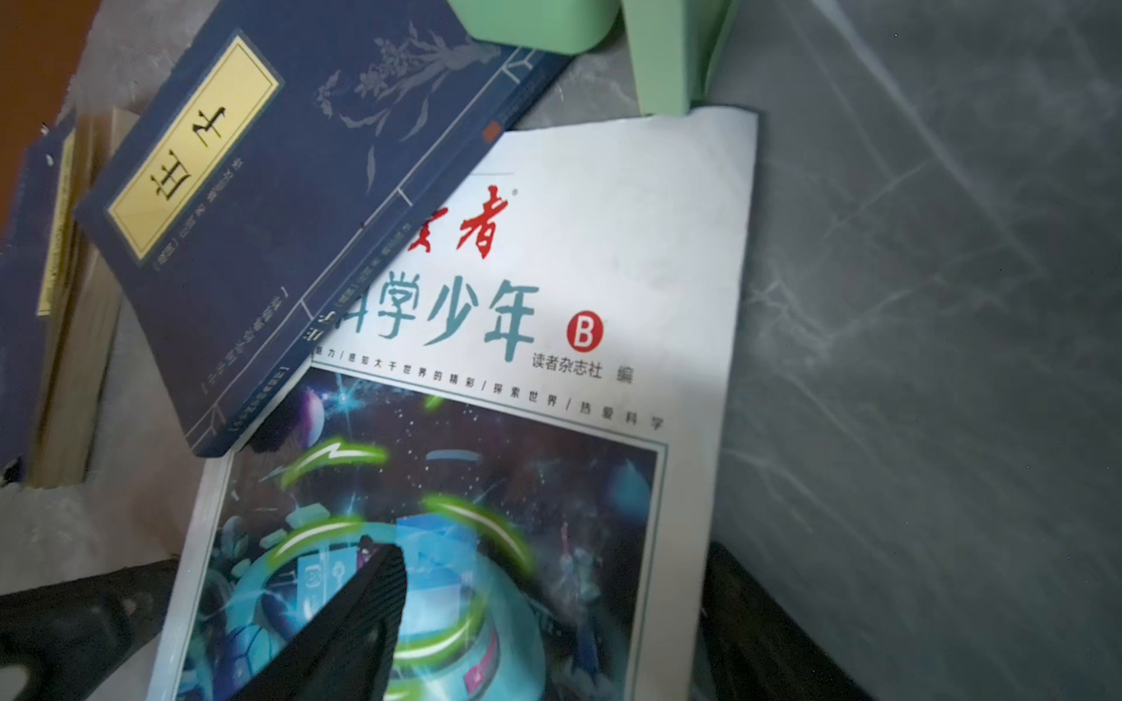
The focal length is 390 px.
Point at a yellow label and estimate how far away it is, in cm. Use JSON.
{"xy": [235, 91], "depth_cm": 15.9}
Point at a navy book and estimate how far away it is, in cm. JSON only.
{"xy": [325, 115], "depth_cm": 14.3}
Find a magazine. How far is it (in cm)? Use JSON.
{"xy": [497, 422], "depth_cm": 11.7}
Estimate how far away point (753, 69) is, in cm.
11.1
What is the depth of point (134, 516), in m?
0.18
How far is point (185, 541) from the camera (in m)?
0.16
